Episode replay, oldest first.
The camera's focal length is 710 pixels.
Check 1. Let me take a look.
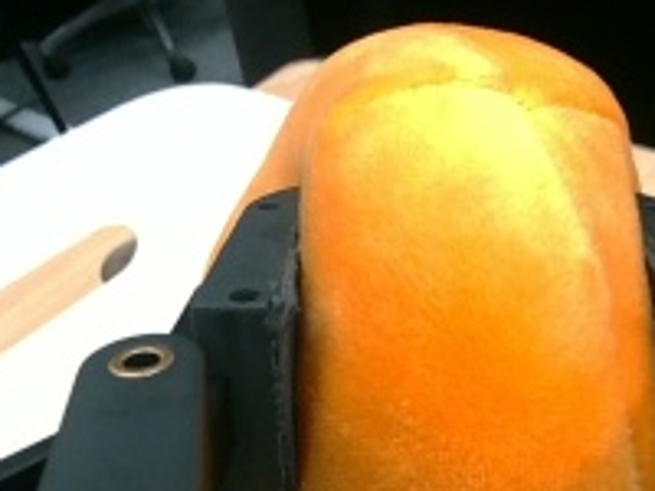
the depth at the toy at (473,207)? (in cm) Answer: Around 8.0 cm.
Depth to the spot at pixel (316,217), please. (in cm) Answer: Around 8.8 cm.
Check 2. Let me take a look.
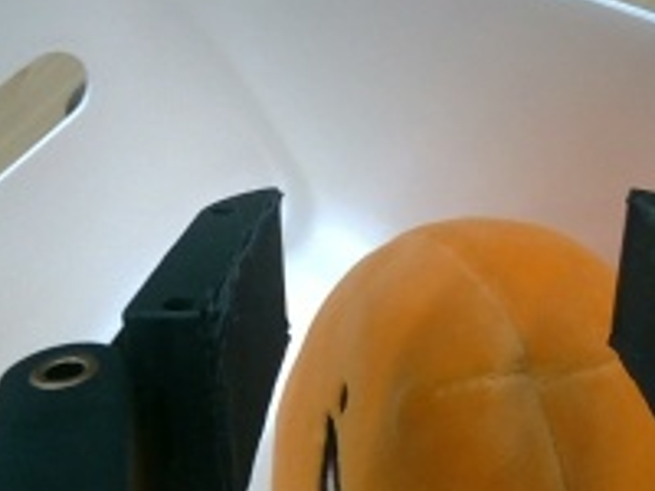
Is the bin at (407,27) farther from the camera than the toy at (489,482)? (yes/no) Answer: Yes.
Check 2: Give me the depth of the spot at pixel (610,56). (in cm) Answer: Around 16.3 cm.
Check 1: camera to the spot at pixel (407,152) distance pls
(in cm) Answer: Around 8.3 cm.
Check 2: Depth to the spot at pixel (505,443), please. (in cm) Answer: Around 11.2 cm.
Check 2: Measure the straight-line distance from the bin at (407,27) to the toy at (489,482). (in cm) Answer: Around 13.8 cm.
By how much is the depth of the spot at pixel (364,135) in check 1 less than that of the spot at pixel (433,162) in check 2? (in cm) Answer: 15.8 cm.
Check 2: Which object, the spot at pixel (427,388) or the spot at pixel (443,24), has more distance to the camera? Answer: The spot at pixel (443,24).
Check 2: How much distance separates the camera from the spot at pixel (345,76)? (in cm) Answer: Around 24.4 cm.
